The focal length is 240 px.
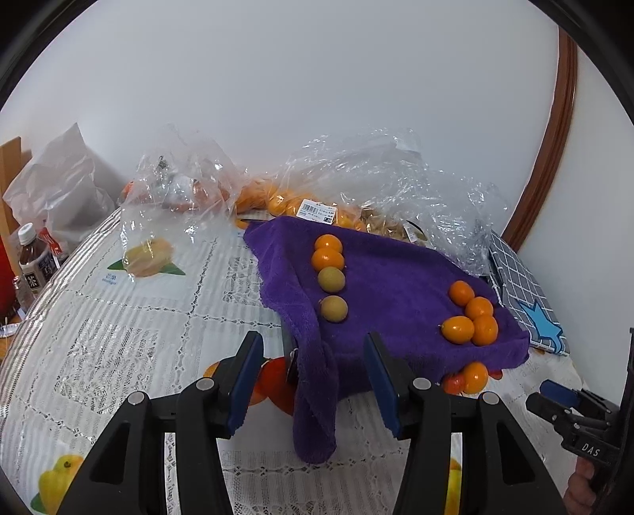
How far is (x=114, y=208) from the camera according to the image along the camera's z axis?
0.353 m

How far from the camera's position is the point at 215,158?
0.287m

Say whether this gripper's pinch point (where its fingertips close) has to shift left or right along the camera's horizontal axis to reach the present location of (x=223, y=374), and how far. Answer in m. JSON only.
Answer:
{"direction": "left", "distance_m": 0.034}

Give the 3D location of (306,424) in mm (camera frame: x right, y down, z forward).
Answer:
(-4, 84, 118)

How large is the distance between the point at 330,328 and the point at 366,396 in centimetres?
6.8

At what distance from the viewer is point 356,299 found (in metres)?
0.259

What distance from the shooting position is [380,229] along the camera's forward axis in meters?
0.405

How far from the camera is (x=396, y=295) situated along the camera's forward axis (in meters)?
0.286

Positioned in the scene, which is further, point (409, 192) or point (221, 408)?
point (409, 192)

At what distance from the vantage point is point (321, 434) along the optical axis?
0.370ft

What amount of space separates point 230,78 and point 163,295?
0.385 m

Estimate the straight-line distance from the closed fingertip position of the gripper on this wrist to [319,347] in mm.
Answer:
10

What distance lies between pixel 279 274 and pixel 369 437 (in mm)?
144

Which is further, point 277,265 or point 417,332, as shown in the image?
point 417,332

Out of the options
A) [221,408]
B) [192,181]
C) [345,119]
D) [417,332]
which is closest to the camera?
[221,408]

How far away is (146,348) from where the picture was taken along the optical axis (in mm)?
142

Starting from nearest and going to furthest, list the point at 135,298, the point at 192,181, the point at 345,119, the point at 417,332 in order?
the point at 135,298
the point at 417,332
the point at 192,181
the point at 345,119

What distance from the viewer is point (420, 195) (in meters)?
0.403

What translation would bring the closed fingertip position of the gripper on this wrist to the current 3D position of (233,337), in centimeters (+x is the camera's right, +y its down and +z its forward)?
(-6.2, 1.4, 4.9)

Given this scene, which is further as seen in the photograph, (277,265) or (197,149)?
(197,149)

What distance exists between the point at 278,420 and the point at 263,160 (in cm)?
41.3

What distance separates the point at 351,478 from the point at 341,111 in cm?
50.5

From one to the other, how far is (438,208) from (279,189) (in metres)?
0.288

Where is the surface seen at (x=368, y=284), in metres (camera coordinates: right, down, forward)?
(0.066, 0.011, 0.290)

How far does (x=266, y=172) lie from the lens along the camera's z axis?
0.405 meters

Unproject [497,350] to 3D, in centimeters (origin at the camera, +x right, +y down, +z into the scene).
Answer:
(20.1, 8.3, 20.2)

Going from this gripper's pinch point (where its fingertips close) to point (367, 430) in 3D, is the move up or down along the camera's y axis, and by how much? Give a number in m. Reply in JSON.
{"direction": "down", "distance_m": 0.074}
